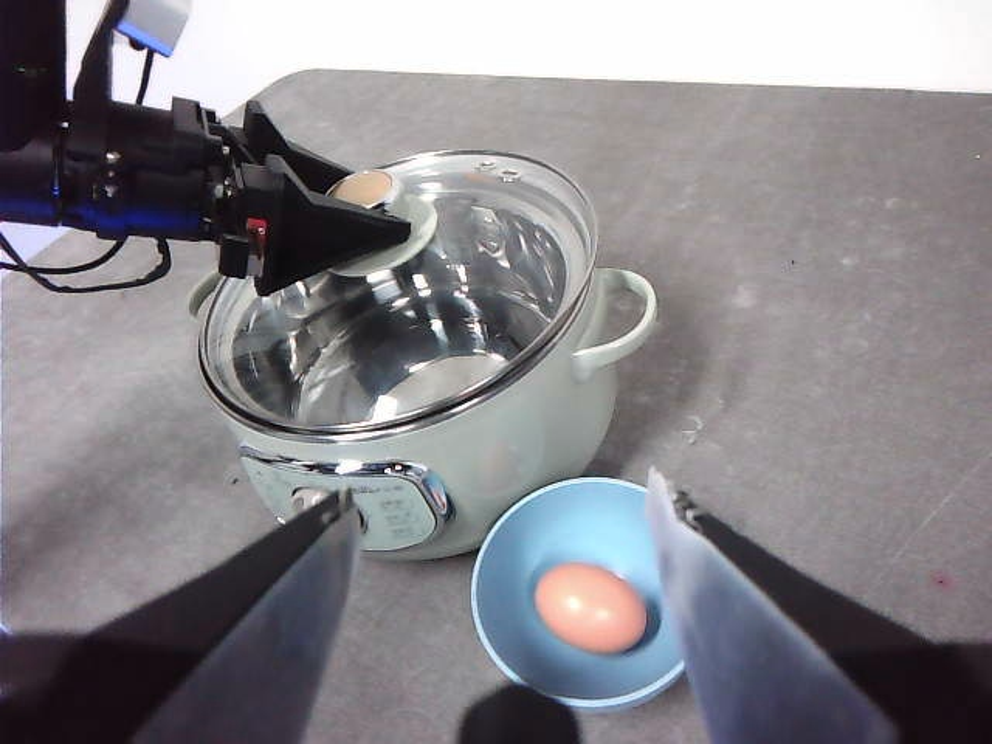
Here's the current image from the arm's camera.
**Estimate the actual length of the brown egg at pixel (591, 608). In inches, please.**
2.3in

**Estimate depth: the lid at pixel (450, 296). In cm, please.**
52.0cm

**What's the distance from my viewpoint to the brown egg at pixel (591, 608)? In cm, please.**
35.7cm

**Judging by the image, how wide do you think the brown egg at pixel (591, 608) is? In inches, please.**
1.7in

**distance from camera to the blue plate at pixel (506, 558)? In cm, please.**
37.9cm

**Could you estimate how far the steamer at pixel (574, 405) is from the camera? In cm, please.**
38.9cm

